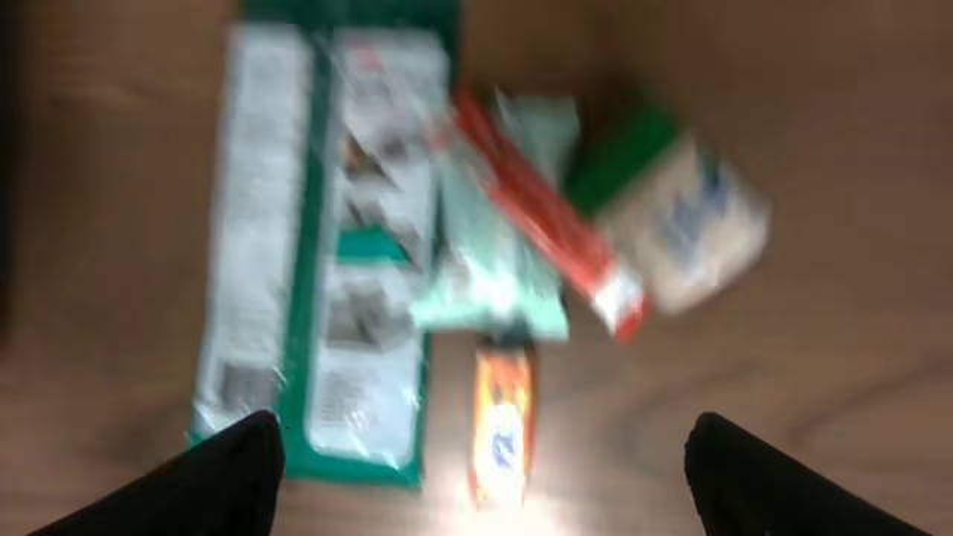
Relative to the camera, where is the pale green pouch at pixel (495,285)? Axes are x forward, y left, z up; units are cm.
(25.7, -0.8, -0.9)
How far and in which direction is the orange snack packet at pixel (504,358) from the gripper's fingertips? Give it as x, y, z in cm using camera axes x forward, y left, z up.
(14.1, -1.2, -1.0)
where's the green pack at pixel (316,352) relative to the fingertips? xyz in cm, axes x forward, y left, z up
(18.3, 9.3, -1.4)
